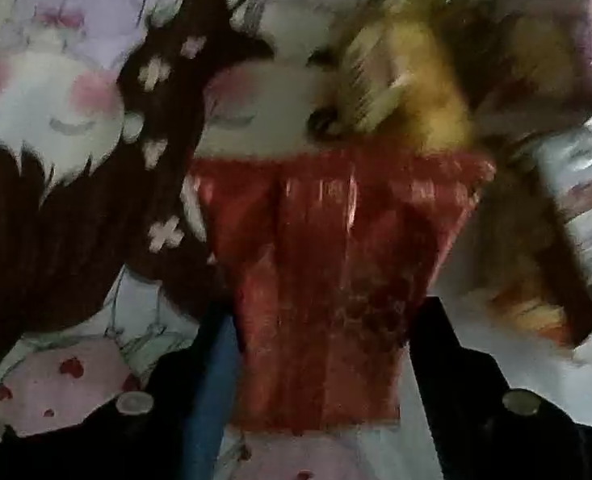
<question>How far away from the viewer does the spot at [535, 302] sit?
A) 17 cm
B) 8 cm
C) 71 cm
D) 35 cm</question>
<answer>A</answer>
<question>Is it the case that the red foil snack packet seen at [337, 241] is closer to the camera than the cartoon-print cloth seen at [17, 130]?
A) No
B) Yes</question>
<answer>B</answer>
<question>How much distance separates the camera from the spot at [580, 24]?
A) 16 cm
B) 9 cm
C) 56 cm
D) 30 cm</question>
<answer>A</answer>
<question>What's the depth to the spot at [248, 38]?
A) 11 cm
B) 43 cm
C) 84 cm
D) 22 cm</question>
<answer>D</answer>
